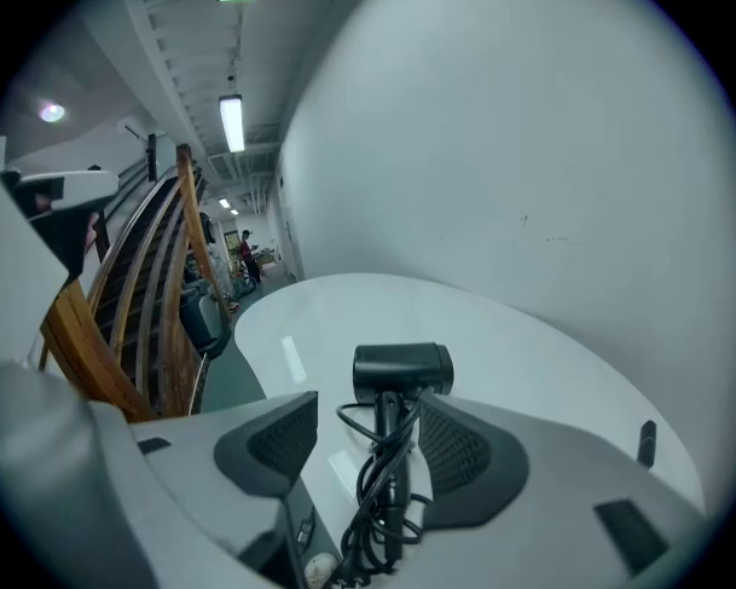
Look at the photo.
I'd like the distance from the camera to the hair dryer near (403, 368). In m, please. 0.193 metres
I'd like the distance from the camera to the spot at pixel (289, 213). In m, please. 2.713 metres
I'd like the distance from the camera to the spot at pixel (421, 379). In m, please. 0.188 metres
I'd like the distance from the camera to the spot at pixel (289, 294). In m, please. 0.650 metres
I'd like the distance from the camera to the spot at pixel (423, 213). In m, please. 0.575 metres
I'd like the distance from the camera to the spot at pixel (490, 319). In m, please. 0.383 metres
